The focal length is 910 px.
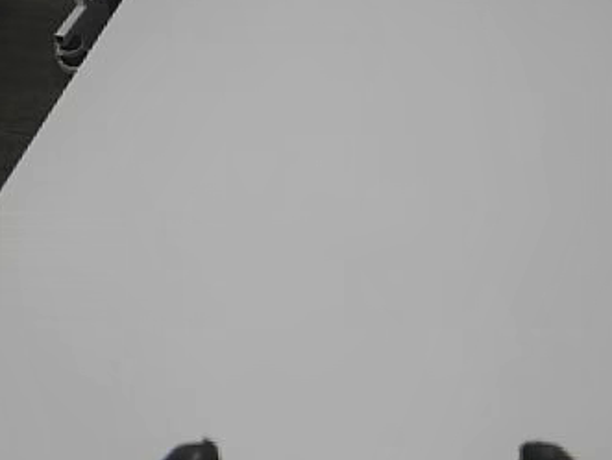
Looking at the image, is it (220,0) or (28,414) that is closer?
(28,414)

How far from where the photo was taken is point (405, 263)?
17.34 inches

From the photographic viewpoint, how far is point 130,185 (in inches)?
19.15

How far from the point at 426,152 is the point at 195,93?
142mm

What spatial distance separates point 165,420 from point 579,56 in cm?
32.7

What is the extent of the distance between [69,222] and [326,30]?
0.675ft

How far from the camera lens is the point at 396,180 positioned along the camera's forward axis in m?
0.479

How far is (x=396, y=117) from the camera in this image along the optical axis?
0.513 meters

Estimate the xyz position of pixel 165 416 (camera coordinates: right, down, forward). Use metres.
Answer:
(-0.060, 0.081, 0.392)

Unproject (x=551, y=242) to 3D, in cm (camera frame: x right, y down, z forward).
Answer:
(12.1, 0.6, 44.4)

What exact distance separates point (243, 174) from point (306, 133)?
0.148 feet

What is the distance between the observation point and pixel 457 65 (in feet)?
1.778

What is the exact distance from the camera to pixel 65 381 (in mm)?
406

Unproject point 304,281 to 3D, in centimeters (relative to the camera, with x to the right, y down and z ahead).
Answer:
(-0.1, 2.5, 43.7)

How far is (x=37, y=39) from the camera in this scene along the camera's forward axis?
5.469 ft

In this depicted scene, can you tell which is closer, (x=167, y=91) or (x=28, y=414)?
(x=28, y=414)

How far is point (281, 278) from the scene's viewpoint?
0.439m

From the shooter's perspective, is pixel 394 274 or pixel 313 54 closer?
pixel 394 274

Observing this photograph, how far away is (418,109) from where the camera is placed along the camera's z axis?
20.36 inches

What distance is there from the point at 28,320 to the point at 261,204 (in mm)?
128

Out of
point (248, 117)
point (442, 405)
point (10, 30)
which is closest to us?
point (442, 405)

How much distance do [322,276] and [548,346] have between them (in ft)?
0.364

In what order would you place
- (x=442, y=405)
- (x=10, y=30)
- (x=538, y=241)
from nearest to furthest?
(x=442, y=405) → (x=538, y=241) → (x=10, y=30)
